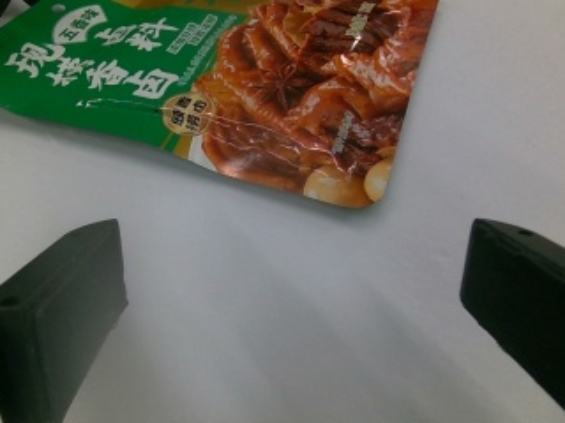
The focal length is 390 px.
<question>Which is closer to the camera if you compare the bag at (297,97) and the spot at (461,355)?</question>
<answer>the spot at (461,355)</answer>
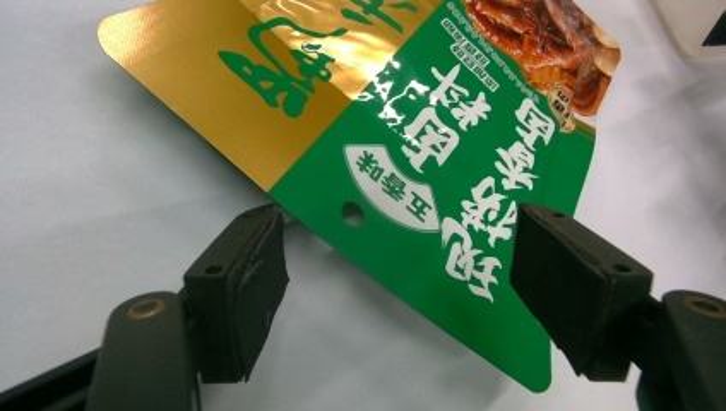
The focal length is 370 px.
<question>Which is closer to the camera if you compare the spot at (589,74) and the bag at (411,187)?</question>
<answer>the bag at (411,187)</answer>
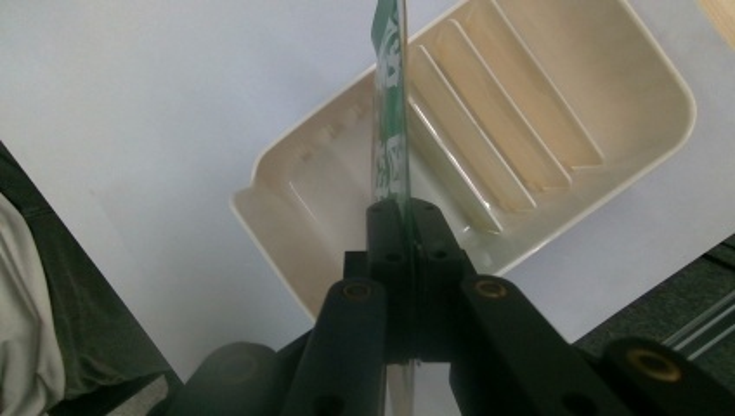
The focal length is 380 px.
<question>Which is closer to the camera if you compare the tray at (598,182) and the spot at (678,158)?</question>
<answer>the tray at (598,182)</answer>
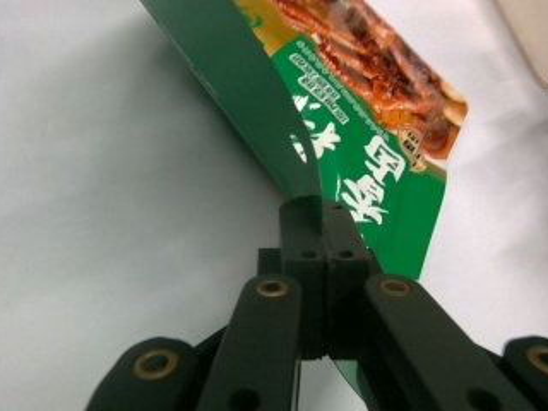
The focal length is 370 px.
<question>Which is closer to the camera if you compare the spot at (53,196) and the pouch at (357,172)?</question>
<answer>the spot at (53,196)</answer>
